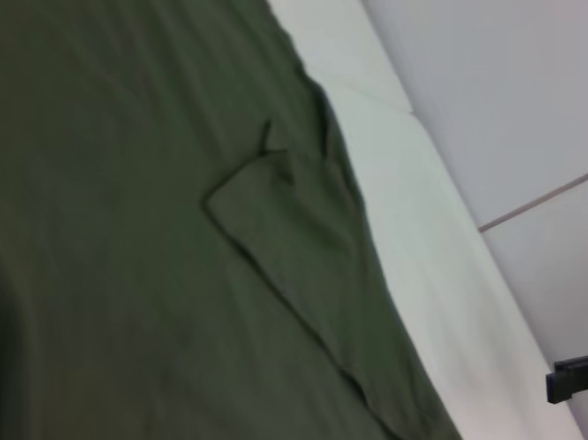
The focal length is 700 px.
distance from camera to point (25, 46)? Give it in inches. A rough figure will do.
14 in
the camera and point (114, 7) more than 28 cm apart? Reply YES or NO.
YES
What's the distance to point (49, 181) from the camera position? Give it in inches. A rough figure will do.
13 in
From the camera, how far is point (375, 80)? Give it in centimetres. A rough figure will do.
89 cm
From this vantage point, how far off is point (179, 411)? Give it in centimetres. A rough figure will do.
32 cm
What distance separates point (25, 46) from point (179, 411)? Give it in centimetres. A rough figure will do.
20 cm
